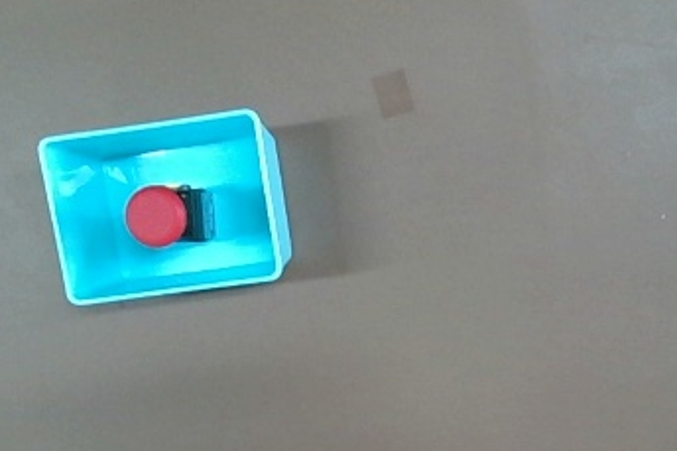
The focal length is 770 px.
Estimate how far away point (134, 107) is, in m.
0.545
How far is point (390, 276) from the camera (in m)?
0.558
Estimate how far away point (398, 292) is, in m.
0.559
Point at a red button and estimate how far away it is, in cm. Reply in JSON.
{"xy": [156, 215], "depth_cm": 47.8}
